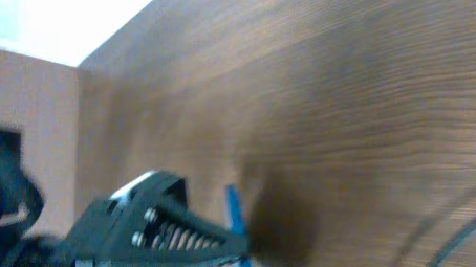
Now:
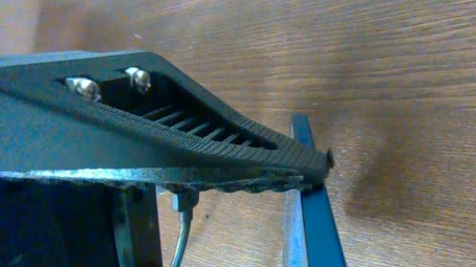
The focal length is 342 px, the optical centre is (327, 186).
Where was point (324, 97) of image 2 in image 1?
[264, 160]
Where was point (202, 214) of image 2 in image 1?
hidden
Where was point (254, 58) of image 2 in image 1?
[219, 129]
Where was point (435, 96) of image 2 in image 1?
[327, 159]
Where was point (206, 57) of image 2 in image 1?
[189, 128]
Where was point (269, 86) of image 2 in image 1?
[231, 152]
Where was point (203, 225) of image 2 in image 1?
hidden
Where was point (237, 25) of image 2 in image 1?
[207, 103]
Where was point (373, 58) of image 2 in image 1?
[290, 130]
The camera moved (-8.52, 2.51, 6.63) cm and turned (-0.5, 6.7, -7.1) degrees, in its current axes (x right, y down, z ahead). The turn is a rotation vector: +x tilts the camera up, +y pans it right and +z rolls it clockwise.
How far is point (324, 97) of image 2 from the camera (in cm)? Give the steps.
Same point in image 1: (264, 160)
Lens distortion: small
Corrected for the turn = (264, 160) rotated by (0.5, -6.7, 7.1) degrees = (226, 146)
Parallax in x = 226 − 324 = -98 px
Pixels from centre = 226 − 327 = -101 px
Depth = (focal length × move right − pixels from centre × move ahead) / parallax = (342 × (-8.52) − (-101) × 6.63) / (-98) = (-2913.84 − (-669.63)) / (-98) = -2244.21 / (-98) = 22.9 cm
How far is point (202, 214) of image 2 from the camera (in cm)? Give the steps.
Same point in image 1: hidden, so can't triangulate
Estimated depth ≈ 28.5 cm
